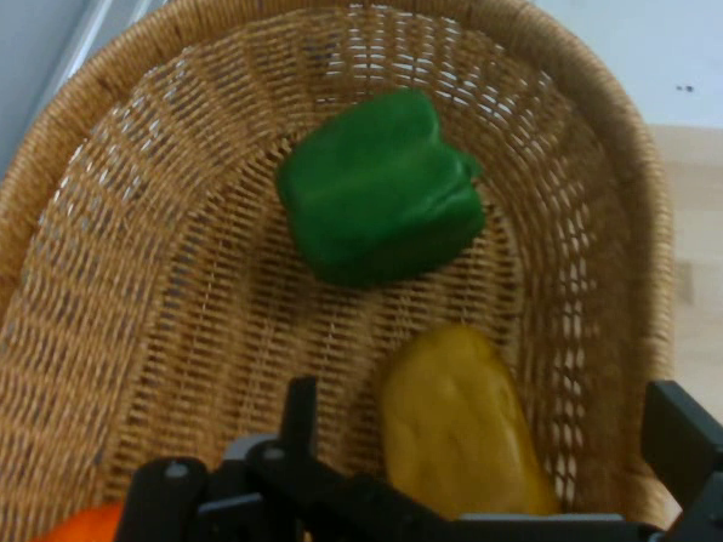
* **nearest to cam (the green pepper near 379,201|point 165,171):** The green pepper near 379,201
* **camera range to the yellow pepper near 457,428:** 28.1 cm
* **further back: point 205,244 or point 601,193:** Point 205,244
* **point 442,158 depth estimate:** 29.3 cm
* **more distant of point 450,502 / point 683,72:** Point 683,72
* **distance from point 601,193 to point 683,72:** 13.0 cm
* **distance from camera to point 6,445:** 30.7 cm
